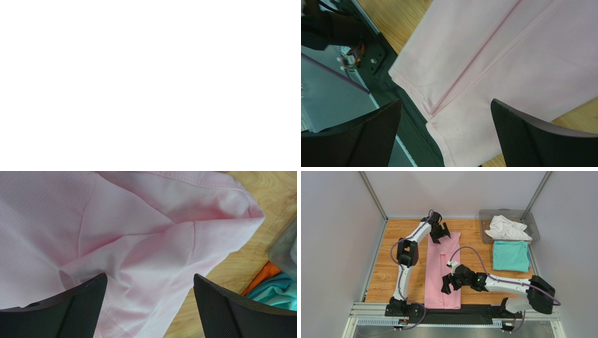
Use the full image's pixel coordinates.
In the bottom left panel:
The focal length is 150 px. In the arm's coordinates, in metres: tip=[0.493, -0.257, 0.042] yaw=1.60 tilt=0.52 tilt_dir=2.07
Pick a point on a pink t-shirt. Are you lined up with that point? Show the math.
Pink t-shirt: at (139, 258)
Where the gripper would land: (148, 272)
Gap right in the picture ≈ -0.006 m
Gap up in the picture ≈ 0.018 m
Picture right, in the arm's axes = (cos(yaw), sin(yaw)) = (cos(1.60), sin(1.60)) = (-0.029, 1.000)
Picture up, in the arm's axes = (-sin(yaw), cos(yaw)) = (-1.000, -0.029)
Move = gap right * picture right + gap up * picture up = -0.006 * (-0.029, 1.000) + 0.018 * (-1.000, -0.029) = (-0.018, -0.007) m
Target = tip + move = (0.493, -0.257) + (-0.018, -0.007) = (0.475, -0.264) m
Distance to move = sqrt((-0.018)^2 + (-0.007)^2) = 0.019 m
Lined up (within 0.02 m)? 0.019 < 0.02, so yes
